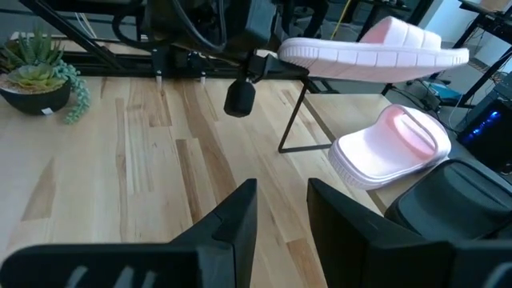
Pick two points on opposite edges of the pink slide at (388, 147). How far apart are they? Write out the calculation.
Physical span ≈ 8.7 cm
Endpoints: (373, 124), (406, 174)
Apparent span = √((406 - 373)² + (174 - 124)²) = 60 px
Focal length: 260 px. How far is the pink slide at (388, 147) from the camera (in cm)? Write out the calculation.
Distance = focal length × physical span / apparent span = 260 × 8.7 / 60 = 37.7 cm
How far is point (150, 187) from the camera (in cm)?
42.0
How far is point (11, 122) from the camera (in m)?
0.441
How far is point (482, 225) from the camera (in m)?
0.293
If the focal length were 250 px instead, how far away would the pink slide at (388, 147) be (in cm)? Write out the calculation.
Distance = focal length × physical span / apparent span = 250 × 8.7 / 60 = 36.2 cm
